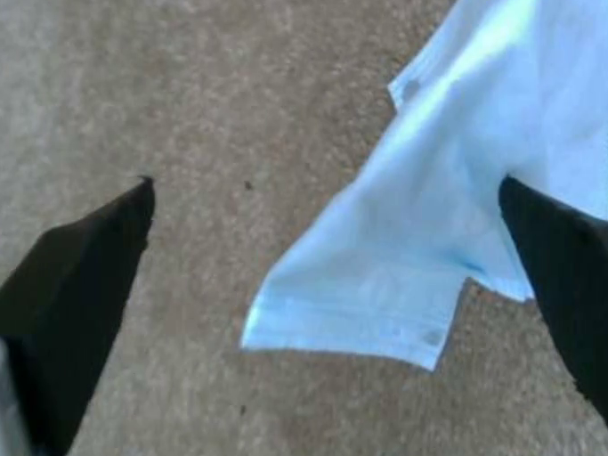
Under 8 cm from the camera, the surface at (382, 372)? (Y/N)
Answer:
N
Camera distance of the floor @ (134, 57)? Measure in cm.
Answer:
About 24 cm
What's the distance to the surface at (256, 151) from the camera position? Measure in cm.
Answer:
About 21 cm
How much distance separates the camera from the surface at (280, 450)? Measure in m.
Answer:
About 0.20 m
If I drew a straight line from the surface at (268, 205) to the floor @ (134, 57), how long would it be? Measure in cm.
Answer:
About 11 cm
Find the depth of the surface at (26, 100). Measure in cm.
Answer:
About 27 cm
